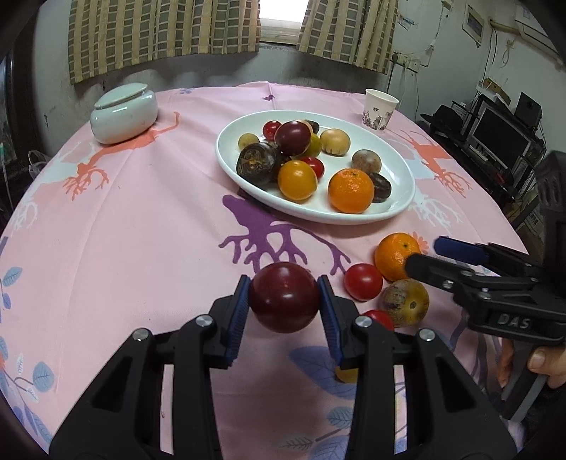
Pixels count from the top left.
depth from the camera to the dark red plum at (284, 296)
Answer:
9.8 cm
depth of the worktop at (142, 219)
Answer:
18.1 cm
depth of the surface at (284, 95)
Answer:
45.3 cm
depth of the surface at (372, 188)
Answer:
19.7 cm
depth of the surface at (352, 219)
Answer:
17.2 cm
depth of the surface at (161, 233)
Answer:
17.6 cm
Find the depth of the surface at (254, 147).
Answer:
20.2 cm
